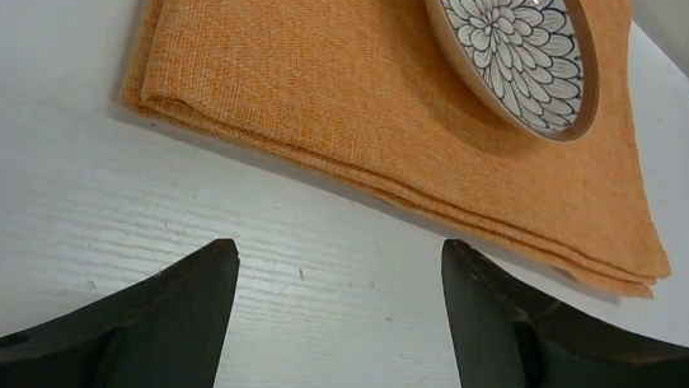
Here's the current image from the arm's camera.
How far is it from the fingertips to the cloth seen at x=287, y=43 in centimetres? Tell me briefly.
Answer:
13.5 cm away.
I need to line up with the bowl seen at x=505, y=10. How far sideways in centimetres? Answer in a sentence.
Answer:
My estimate is 11.8 cm to the right.
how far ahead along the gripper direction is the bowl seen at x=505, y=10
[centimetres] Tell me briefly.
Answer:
28.1 cm forward.
